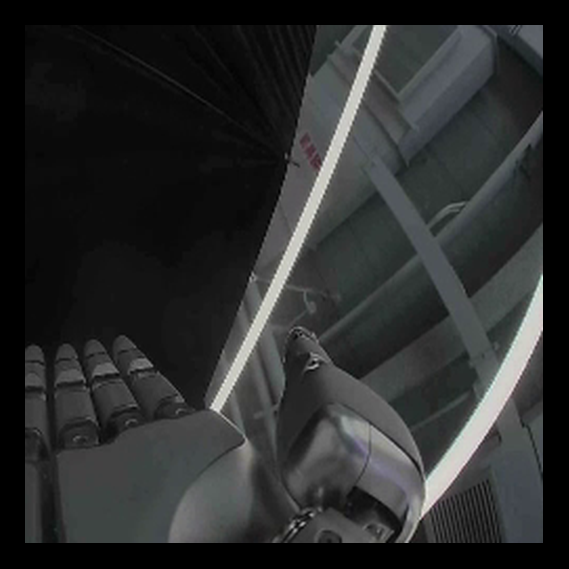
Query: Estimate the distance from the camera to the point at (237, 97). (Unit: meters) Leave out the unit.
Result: 0.998
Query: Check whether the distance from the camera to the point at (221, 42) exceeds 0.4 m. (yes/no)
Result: yes
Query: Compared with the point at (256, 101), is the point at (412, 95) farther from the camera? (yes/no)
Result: yes
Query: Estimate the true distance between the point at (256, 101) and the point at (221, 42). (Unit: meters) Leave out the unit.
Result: 0.265
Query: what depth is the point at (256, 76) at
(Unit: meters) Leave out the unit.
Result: 1.008
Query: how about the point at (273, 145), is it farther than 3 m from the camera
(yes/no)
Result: no
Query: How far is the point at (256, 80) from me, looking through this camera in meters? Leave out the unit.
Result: 1.018
